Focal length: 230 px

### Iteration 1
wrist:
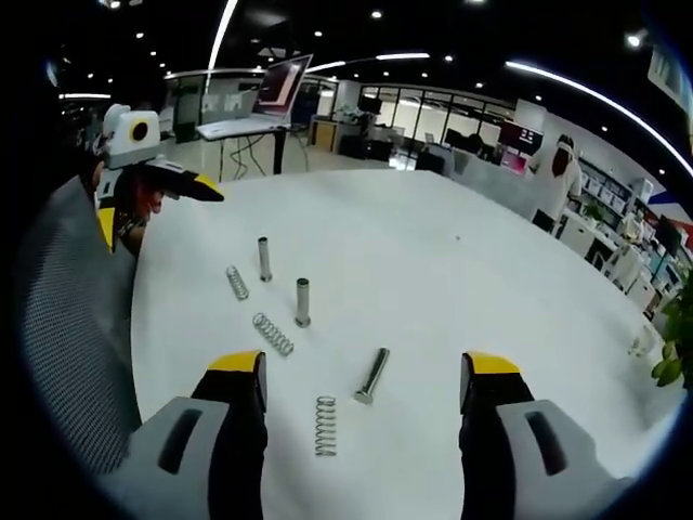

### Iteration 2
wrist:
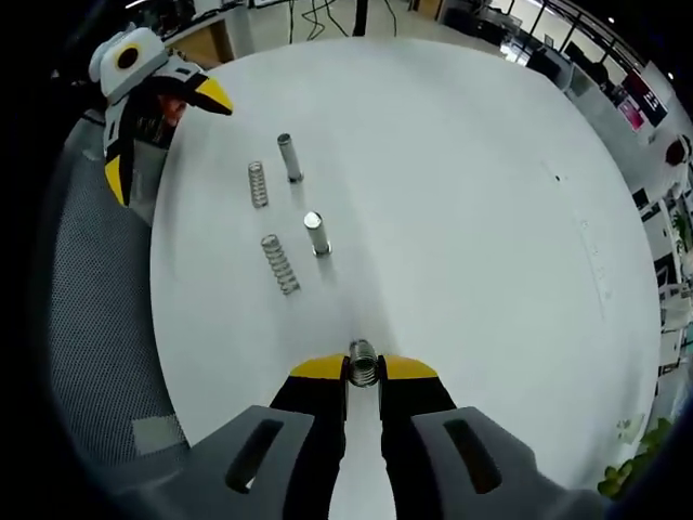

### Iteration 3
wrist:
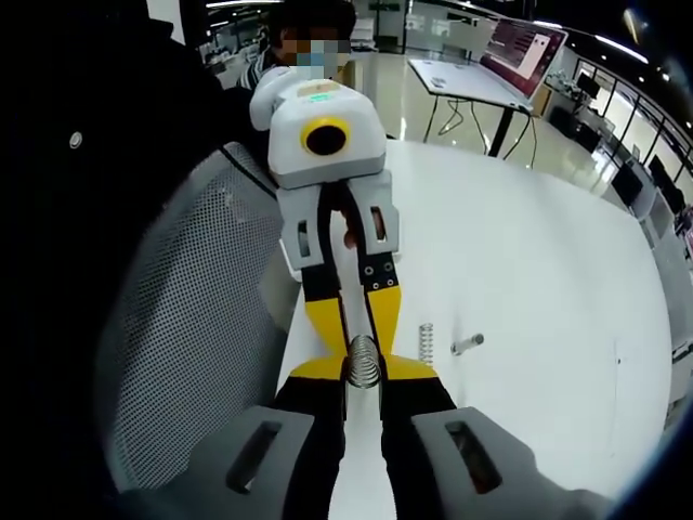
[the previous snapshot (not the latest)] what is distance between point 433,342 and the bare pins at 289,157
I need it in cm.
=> 20.2 centimetres
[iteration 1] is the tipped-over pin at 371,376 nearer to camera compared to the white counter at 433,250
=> yes
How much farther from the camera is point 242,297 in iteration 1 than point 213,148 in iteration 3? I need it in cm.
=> 6.2 centimetres
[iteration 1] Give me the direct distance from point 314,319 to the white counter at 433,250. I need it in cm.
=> 26.8 centimetres
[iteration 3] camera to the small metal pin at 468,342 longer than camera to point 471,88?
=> no
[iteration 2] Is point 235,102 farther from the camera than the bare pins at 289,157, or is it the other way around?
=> point 235,102
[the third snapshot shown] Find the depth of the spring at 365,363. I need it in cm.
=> 11.5 centimetres
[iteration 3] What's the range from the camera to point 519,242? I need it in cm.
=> 31.4 centimetres
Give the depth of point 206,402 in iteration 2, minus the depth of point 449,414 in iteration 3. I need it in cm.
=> 9.3 centimetres
